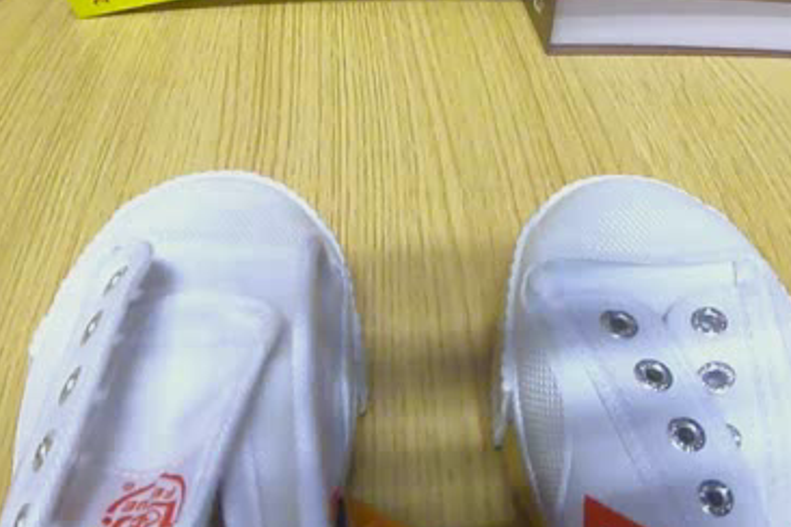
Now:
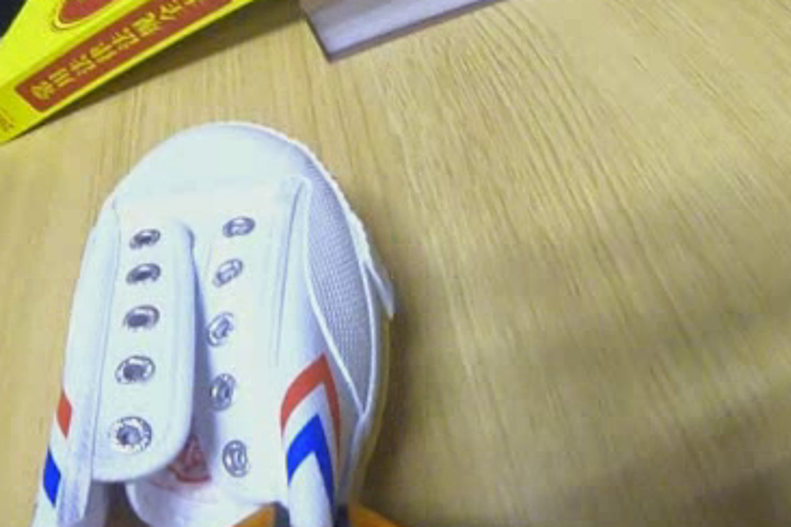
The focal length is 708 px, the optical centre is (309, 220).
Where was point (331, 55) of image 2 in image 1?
[552, 47]
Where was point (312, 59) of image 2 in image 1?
[525, 44]
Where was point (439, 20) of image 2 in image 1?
[670, 49]
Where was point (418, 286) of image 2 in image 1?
hidden
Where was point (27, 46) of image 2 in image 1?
out of view
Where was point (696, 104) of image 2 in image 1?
out of view
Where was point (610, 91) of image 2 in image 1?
out of view
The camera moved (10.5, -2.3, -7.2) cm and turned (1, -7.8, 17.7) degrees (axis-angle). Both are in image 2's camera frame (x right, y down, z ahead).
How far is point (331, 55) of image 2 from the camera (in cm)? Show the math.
In image 1: (552, 47)
Lens distortion: too large to triangulate
Estimated depth ≈ 35.4 cm
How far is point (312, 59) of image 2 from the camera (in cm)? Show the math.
In image 1: (525, 44)
Lens distortion: too large to triangulate
Estimated depth ≈ 36.5 cm
